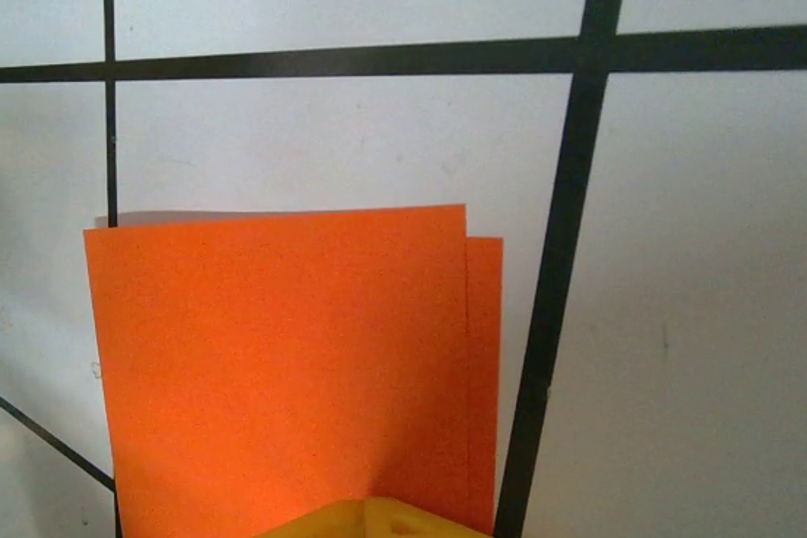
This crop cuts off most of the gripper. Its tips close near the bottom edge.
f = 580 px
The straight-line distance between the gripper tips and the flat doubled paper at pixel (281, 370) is 3.0 centimeters.
